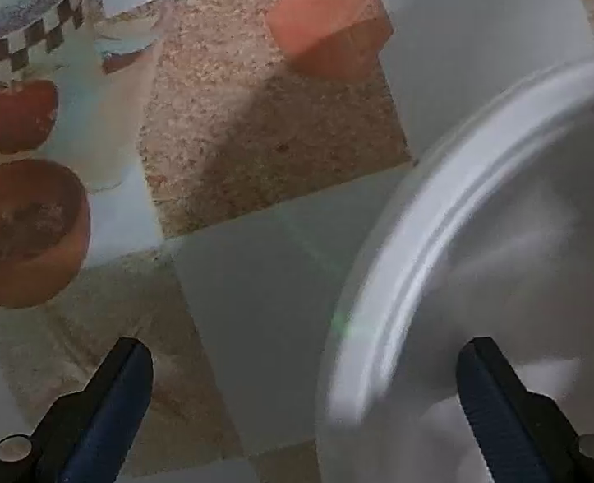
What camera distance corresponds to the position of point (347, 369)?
92mm

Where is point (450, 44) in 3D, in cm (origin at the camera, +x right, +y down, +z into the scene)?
(4.3, -5.4, 12.8)

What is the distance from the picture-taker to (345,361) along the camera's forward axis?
92 millimetres

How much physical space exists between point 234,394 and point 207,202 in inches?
2.17

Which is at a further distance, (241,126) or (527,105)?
(241,126)

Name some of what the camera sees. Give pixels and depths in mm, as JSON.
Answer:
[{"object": "white plate", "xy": [580, 280], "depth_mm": 127}]

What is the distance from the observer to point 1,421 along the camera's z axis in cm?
14.2

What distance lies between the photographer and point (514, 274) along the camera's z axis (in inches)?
4.94

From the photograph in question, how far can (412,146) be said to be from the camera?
0.430 feet

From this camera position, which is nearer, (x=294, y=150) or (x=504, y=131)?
(x=504, y=131)

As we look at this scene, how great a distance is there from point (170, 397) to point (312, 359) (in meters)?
0.044

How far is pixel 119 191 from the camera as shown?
0.134 metres

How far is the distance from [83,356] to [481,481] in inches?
4.76

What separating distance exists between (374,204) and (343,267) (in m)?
0.019

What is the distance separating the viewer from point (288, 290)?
0.447 ft

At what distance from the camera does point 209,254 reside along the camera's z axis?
0.136 metres

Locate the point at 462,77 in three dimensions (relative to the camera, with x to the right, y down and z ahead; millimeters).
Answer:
(46, -45, 129)
